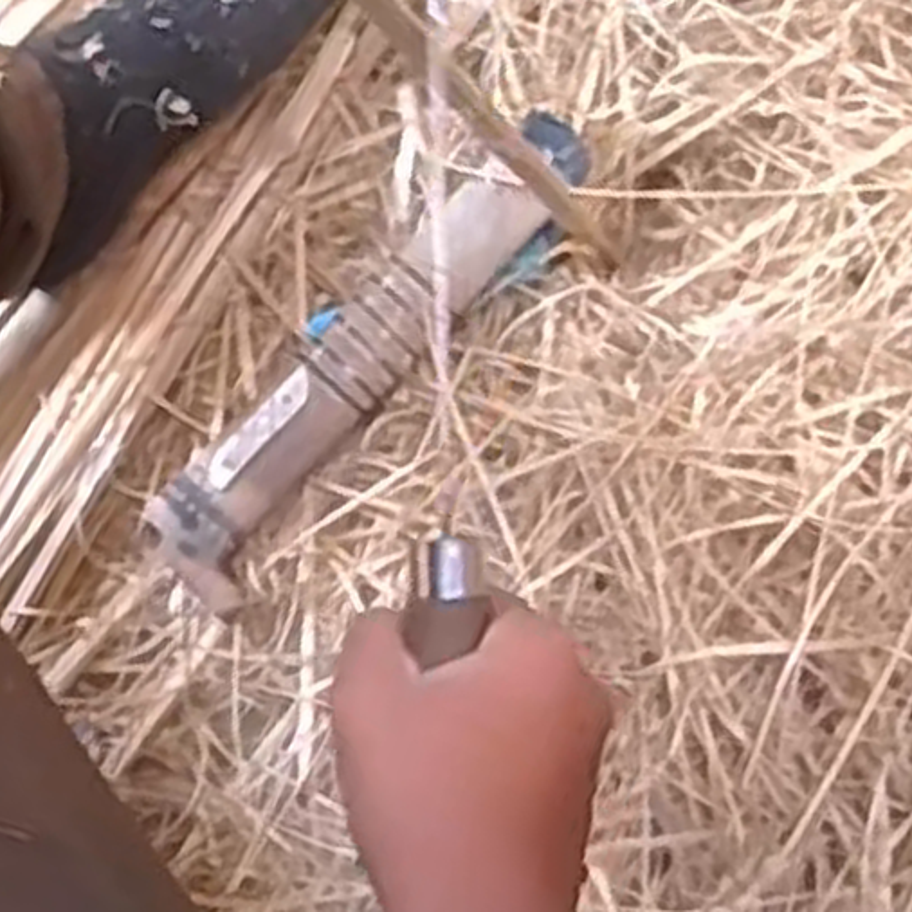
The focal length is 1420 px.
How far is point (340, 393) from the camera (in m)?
0.689
